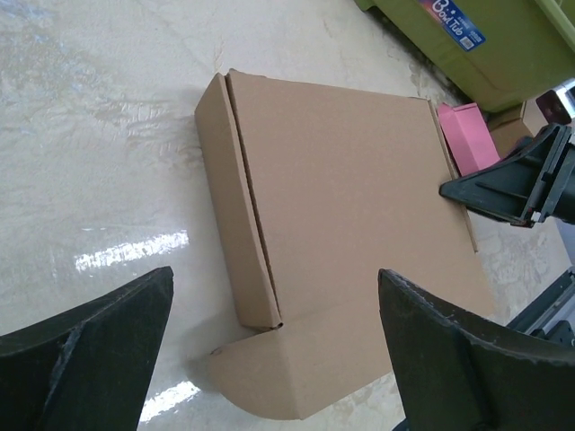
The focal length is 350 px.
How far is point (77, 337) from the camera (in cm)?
8.2
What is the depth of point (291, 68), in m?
0.377
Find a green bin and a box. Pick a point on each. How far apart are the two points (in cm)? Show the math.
Green bin: at (519, 56), depth ≈ 45.1 cm
Box: at (326, 175), depth ≈ 28.1 cm
Difference in the image plane ≈ 32.2 cm
Depth difference = 45.1 - 28.1 = 17.0 cm
Distance = √(difference in the image plane² + depth difference²) = √(32.2² + 17.0²) = 36.4 cm
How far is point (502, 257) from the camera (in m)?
0.522
